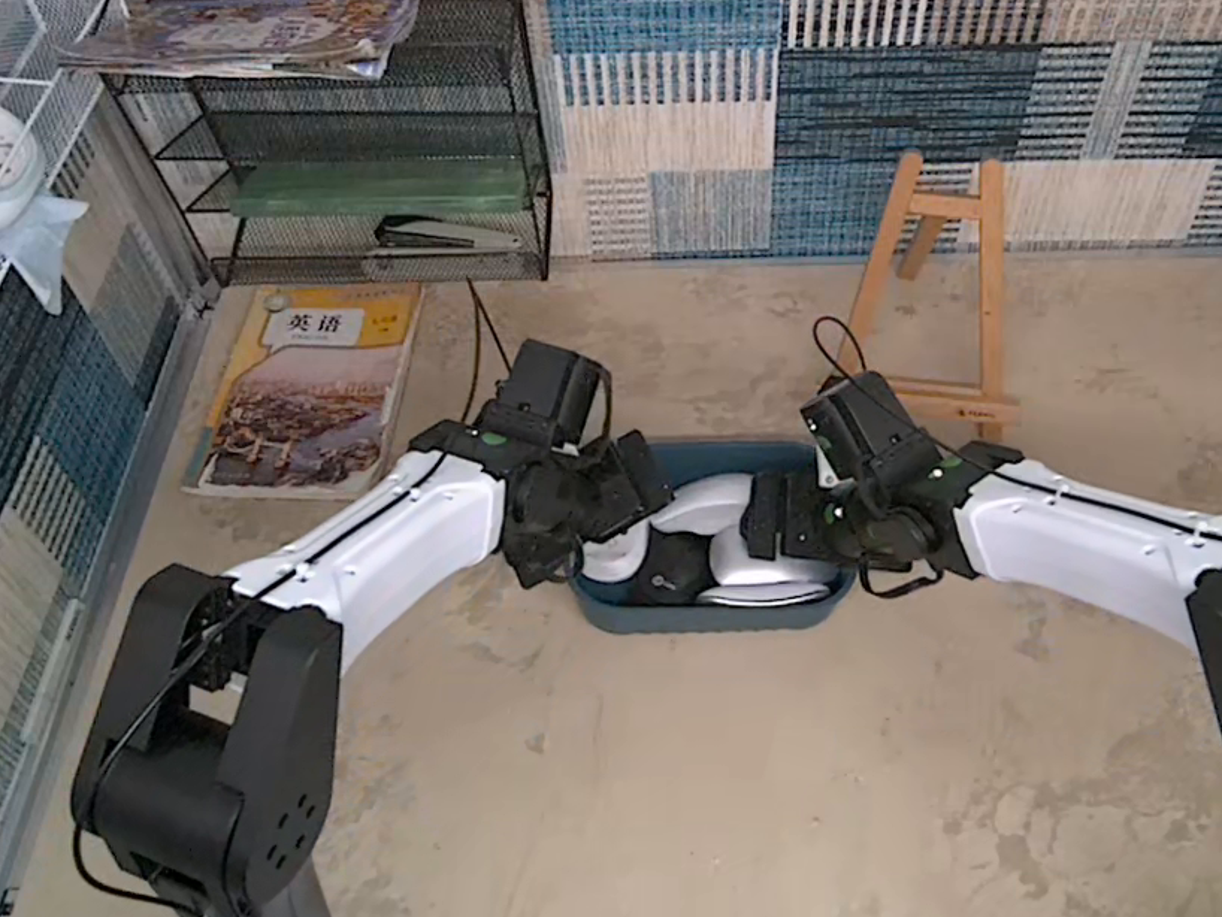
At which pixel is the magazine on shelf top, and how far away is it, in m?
(220, 36), 0.884 m
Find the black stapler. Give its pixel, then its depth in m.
(399, 229), 1.120 m
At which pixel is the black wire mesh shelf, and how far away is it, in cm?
(398, 172), 113.2 cm
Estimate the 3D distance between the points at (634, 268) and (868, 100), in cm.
31.1
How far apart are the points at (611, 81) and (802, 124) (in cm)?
19.6
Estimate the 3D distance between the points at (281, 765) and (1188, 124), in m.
1.035
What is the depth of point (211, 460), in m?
1.059
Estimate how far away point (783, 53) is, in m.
1.067
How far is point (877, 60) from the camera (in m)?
1.083
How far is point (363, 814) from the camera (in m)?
0.868
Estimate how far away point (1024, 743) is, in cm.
90.0
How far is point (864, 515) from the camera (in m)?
0.790
